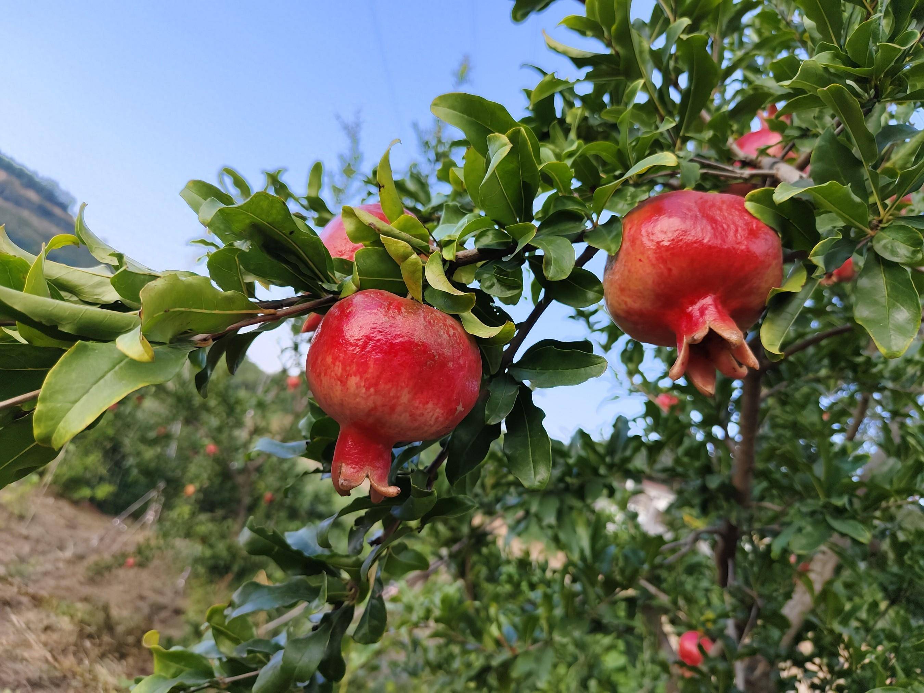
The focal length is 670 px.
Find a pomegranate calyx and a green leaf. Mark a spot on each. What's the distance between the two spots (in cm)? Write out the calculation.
Pomegranate calyx: pixel (362, 463), depth: about 35.2 cm
Green leaf: pixel (95, 386), depth: about 27.9 cm
Offset in the image plane: about 11.0 cm
Depth offset = 35.2 - 27.9 = 7.3 cm
Distance = sqrt(offset in the image plane^2 + depth offset^2) = sqrt(11.0^2 + 7.3^2) = 13.2 cm
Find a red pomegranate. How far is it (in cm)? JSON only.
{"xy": [388, 380], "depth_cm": 32.8}
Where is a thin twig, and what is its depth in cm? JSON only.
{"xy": [266, 318], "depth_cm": 35.4}
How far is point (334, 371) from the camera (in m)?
0.33
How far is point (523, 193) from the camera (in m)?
0.39
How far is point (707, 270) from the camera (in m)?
0.37
